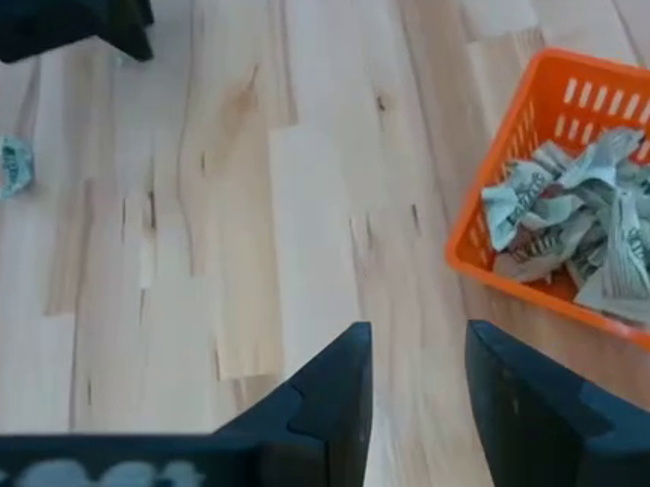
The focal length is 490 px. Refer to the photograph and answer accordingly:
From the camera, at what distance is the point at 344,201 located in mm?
282

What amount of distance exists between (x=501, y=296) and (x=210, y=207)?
0.590 feet

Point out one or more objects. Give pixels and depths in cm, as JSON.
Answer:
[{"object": "bin", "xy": [602, 103], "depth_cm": 21.5}]

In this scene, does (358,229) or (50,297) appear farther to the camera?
(50,297)

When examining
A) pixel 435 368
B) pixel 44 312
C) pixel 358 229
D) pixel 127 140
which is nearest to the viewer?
pixel 435 368

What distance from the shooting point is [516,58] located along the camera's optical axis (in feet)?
0.920

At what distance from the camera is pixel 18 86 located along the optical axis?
39.8 cm

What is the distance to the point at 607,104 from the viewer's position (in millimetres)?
214

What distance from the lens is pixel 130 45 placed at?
0.350m

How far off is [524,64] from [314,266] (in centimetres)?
17.0

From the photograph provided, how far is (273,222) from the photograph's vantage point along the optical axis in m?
0.291

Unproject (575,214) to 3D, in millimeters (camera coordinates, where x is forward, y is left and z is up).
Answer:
(214, -115, 13)

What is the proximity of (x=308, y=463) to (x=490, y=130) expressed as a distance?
257 mm

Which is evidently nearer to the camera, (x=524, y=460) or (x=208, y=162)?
(x=524, y=460)

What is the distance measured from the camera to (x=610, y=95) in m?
0.210

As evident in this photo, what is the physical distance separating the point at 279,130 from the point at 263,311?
0.378 feet

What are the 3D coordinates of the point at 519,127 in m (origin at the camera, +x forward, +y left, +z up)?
(0.217, -0.089, 0.053)

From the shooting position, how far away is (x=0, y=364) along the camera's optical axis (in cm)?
31.4
